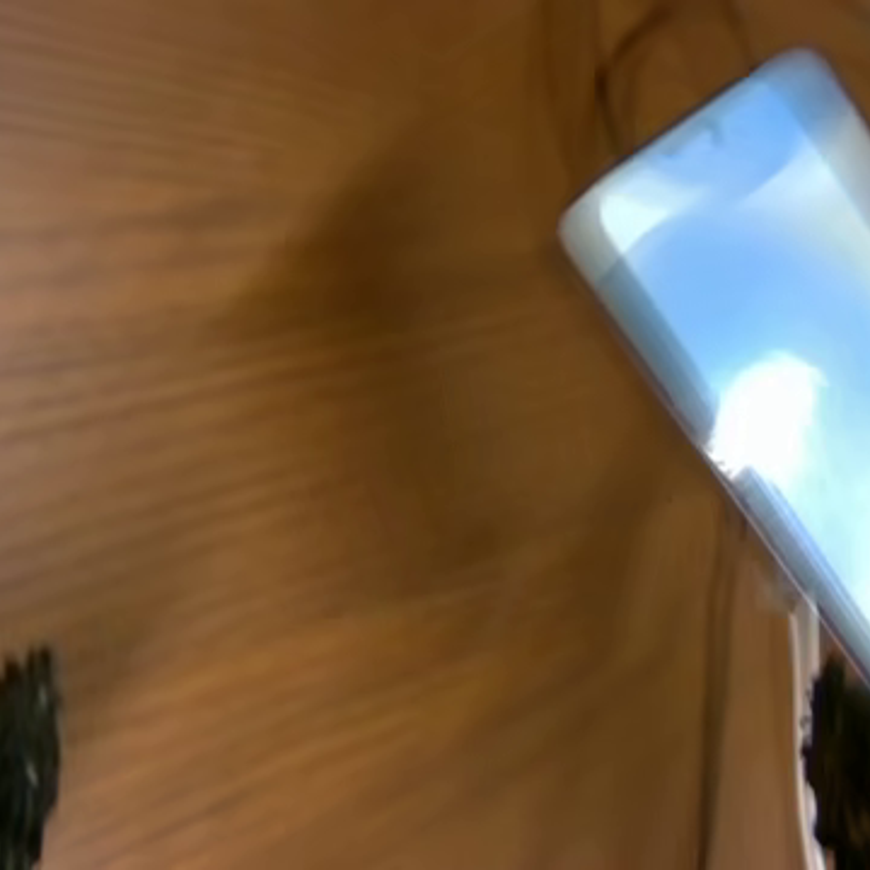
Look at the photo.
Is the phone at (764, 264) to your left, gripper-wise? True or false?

false

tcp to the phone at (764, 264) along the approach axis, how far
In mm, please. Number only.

83

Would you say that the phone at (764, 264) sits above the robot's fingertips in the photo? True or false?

true

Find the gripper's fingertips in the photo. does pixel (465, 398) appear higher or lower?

higher

